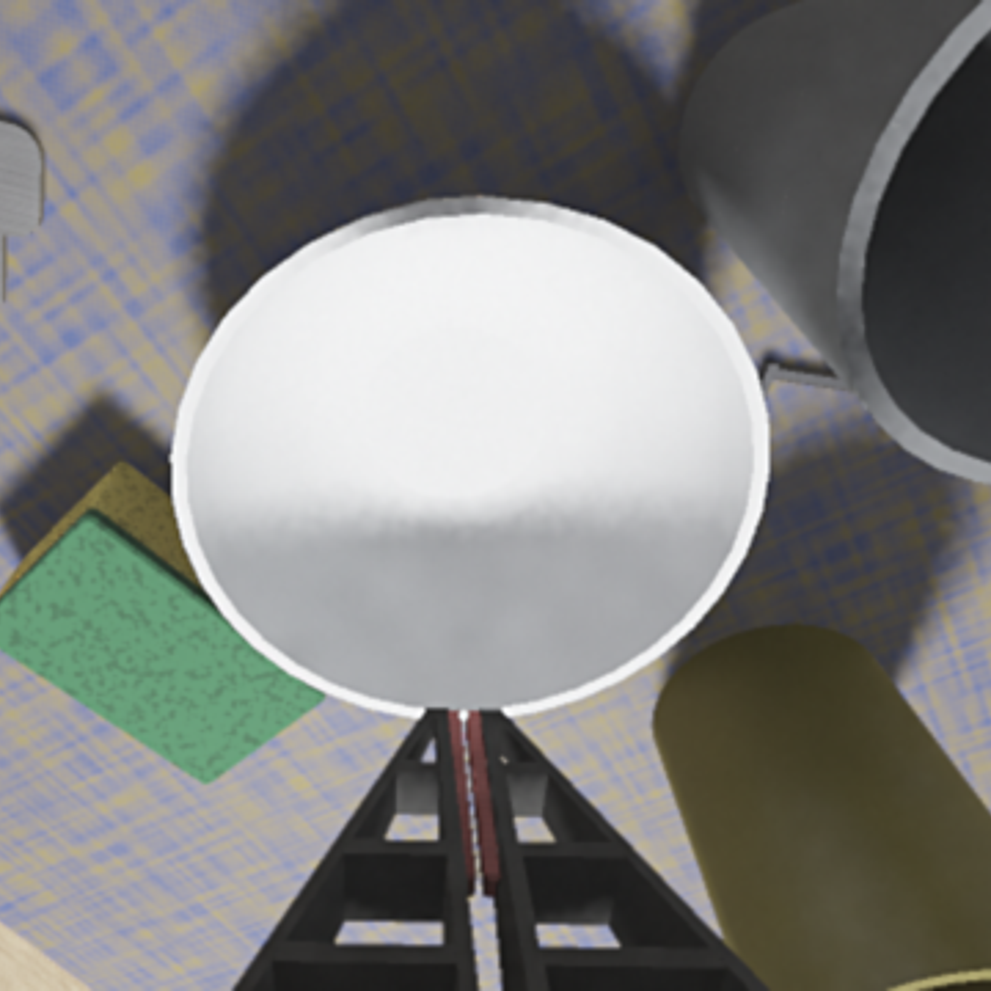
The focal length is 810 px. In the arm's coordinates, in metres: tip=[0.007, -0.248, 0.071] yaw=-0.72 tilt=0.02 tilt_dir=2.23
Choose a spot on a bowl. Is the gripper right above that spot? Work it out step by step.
Bowl: at (469, 458)
Where the gripper would land: (438, 421)
Offset right in the picture ≈ 0.008 m
Offset up in the picture ≈ -0.011 m
Picture right, in the arm's axes = (cos(yaw), sin(yaw)) = (cos(-0.72), sin(-0.72)) = (0.752, -0.659)
Picture up, in the arm's axes = (-sin(yaw), cos(yaw)) = (0.659, 0.752)
Move = offset right × picture right + offset up × picture up = 0.008 × (0.752, -0.659) + (-0.011) × (0.659, 0.752) = (-0.001, -0.014) m
Goal = tip + move = (0.007, -0.248) + (-0.001, -0.014) = (0.006, -0.262) m
Length of the move = √((-0.001)² + (-0.014)²) = 0.014 m
Lined up (within 0.02 m)? 0.014 < 0.02, so yes
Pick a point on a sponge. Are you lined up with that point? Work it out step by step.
Sponge: at (141, 634)
Where the gripper would land: (438, 421)
Offset right in the picture ≈ -0.082 m
Offset up in the picture ≈ -0.055 m
Picture right, in the arm's axes = (cos(yaw), sin(yaw)) = (cos(-0.72), sin(-0.72)) = (0.752, -0.659)
Picture up, in the arm's axes = (-sin(yaw), cos(yaw)) = (0.659, 0.752)
Move = offset right × picture right + offset up × picture up = -0.082 × (0.752, -0.659) + (-0.055) × (0.659, 0.752) = (-0.098, 0.013) m
Goal = tip + move = (0.007, -0.248) + (-0.098, 0.013) = (-0.091, -0.235) m
Length of the move = √((-0.098)² + 0.013²) = 0.099 m
Lined up (within 0.02 m)? 0.099 ≥ 0.02, so no
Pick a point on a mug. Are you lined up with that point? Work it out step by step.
Mug: at (849, 829)
Where the gripper would land: (438, 421)
Offset right in the picture ≈ 0.103 m
Offset up in the picture ≈ -0.075 m
Picture right, in the arm's axes = (cos(yaw), sin(yaw)) = (cos(-0.72), sin(-0.72)) = (0.752, -0.659)
Picture up, in the arm's axes = (-sin(yaw), cos(yaw)) = (0.659, 0.752)
Move = offset right × picture right + offset up × picture up = 0.103 × (0.752, -0.659) + (-0.075) × (0.659, 0.752) = (0.028, -0.124) m
Goal = tip + move = (0.007, -0.248) + (0.028, -0.124) = (0.035, -0.372) m
Length of the move = √(0.028² + (-0.124)²) = 0.127 m
Lined up (within 0.02 m)? 0.127 ≥ 0.02, so no
